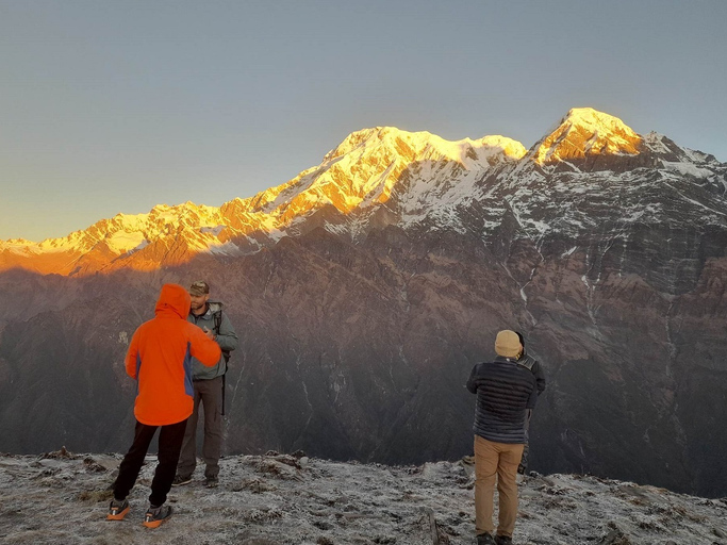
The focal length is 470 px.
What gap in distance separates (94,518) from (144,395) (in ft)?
7.26

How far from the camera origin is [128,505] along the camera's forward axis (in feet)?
24.6

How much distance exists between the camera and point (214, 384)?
9693 mm

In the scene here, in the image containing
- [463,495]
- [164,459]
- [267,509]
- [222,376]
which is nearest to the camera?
[164,459]

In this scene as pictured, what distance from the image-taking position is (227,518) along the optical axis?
793cm

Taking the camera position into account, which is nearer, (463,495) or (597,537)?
(597,537)

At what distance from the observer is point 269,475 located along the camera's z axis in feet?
41.1

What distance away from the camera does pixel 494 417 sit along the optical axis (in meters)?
7.85

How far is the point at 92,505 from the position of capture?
27.3ft

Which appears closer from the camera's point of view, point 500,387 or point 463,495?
point 500,387

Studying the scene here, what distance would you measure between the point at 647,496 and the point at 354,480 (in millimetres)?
9204

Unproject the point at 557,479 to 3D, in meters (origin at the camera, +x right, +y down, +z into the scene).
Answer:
(6.84, 7.34, 16.51)

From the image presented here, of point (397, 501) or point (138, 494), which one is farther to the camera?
point (397, 501)

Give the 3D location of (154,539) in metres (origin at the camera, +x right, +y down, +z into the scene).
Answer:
(-2.99, 3.84, 6.74)

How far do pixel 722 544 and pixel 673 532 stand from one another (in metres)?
0.90

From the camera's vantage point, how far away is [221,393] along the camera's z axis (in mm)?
10880

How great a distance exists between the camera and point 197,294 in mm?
9565

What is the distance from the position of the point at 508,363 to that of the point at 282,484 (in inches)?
276

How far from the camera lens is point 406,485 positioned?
46.3 ft

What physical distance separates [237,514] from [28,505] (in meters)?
3.92

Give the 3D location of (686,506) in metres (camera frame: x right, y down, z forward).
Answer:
(9.83, 7.15, 14.23)

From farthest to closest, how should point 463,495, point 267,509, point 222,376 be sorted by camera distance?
point 463,495, point 222,376, point 267,509

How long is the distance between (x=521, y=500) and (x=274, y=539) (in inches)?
304
